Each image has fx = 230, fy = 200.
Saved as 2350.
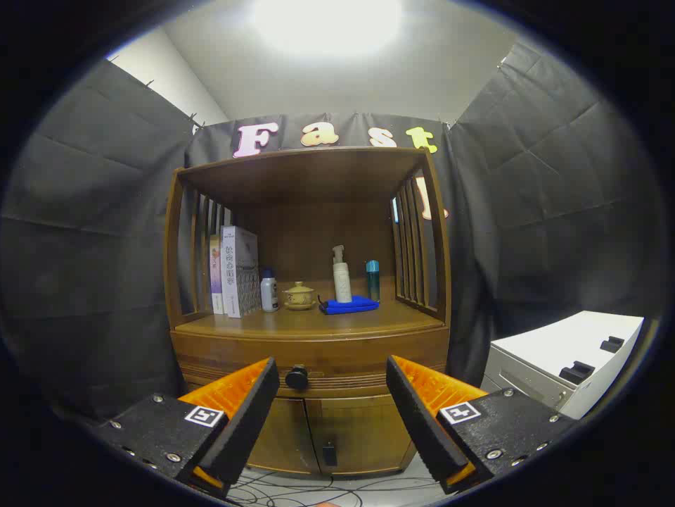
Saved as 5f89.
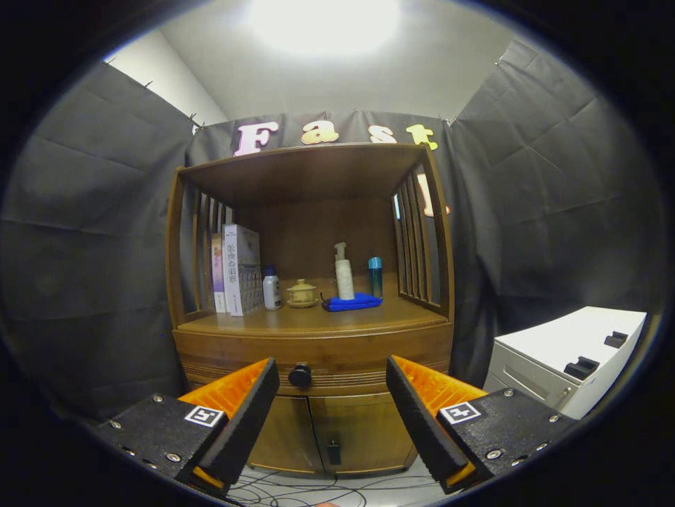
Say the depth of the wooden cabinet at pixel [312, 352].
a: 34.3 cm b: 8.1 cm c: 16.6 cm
a
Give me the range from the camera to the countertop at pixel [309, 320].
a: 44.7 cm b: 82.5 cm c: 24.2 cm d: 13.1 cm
a
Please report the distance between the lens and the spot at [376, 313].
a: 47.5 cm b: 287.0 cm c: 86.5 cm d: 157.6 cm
a
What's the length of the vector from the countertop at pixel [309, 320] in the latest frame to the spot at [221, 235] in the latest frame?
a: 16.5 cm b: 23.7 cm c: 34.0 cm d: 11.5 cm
c
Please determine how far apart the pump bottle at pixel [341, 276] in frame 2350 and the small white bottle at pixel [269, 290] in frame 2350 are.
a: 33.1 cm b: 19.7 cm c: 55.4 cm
b
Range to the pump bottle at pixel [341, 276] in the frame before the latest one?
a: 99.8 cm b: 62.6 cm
b
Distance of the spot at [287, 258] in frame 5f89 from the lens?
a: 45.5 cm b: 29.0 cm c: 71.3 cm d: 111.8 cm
c
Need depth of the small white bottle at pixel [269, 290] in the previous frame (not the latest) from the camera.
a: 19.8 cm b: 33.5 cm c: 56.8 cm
c
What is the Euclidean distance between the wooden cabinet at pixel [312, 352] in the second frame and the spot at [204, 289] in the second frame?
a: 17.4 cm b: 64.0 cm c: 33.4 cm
c
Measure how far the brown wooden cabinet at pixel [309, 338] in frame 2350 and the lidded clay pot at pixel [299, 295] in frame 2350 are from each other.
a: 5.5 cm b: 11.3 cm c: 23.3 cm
c
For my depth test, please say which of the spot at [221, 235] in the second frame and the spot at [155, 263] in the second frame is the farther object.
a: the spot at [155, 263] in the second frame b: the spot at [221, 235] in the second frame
a
